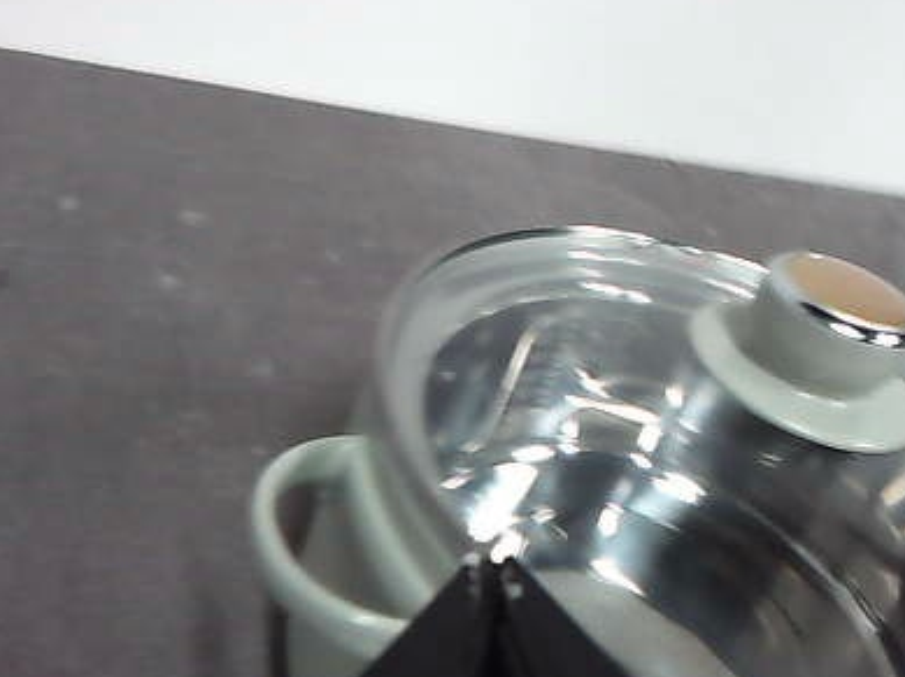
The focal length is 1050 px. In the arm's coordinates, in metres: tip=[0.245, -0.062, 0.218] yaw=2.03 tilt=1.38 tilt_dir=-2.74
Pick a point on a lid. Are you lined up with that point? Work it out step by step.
Lid: at (615, 494)
Where the gripper would land, going straight down: below the image
Offset right in the image ≈ 0.094 m
Offset up in the image ≈ 0.230 m
Image right, in the arm's axes = (cos(yaw), sin(yaw)) = (cos(2.03), sin(2.03)) = (-0.443, 0.896)
Image up, in the arm's axes = (-sin(yaw), cos(yaw)) = (-0.896, -0.443)
Move = offset right × image right + offset up × image up = 0.094 × (-0.443, 0.896) + 0.230 × (-0.896, -0.443) = (-0.248, -0.018) m
Target = tip + move = (0.245, -0.062) + (-0.248, -0.018) = (-0.003, -0.080) m
Distance to move = √((-0.248)² + (-0.018)²) = 0.249 m
Lined up (within 0.02 m)? 0.249 ≥ 0.02, so no
